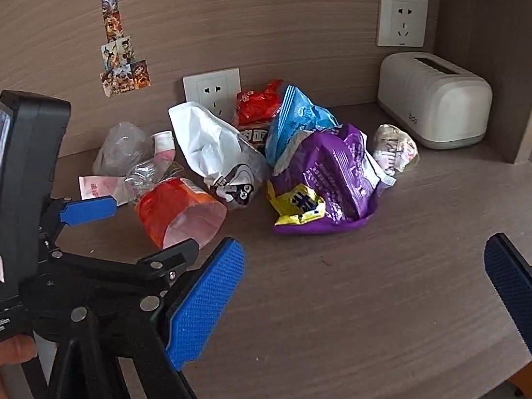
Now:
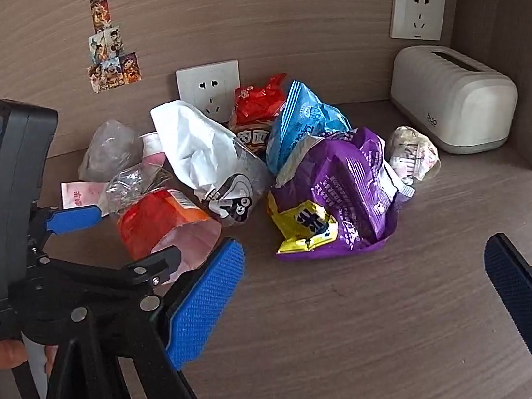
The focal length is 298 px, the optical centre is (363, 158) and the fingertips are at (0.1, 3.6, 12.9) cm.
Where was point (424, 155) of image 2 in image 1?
[404, 148]
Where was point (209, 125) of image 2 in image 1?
[216, 123]
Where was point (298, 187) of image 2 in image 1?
[293, 175]
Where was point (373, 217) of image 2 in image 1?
[356, 199]
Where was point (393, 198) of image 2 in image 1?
[376, 186]
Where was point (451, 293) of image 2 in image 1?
[426, 264]
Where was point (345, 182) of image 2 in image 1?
[332, 169]
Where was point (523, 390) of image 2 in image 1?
[493, 352]
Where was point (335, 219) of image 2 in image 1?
[324, 199]
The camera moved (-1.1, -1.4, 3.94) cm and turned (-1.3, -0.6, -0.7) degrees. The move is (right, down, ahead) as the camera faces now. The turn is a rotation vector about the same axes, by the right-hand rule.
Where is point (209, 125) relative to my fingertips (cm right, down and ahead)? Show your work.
In image 1: (216, 123)
Lens distortion: too large to triangulate
Estimated depth ≈ 21.4 cm
Right of the camera ≈ -12.3 cm
Down from the camera ≈ -2.6 cm
From the fingertips = (right, down, depth) − fingertips = (-12.3, -2.6, 21.4) − (0.1, 3.6, 12.9) = (-12.4, -6.2, 8.5) cm
Would closing now pinch that exact spot? no
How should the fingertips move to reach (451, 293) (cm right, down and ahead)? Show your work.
In image 1: (426, 264)
Lens distortion: too large to triangulate
Estimated depth ≈ 19.1 cm
Right of the camera ≈ 6.3 cm
Down from the camera ≈ 9.7 cm
From the fingertips = (right, down, depth) − fingertips = (6.3, 9.7, 19.1) − (0.1, 3.6, 12.9) = (6.2, 6.1, 6.2) cm
Would closing now pinch that exact spot? no
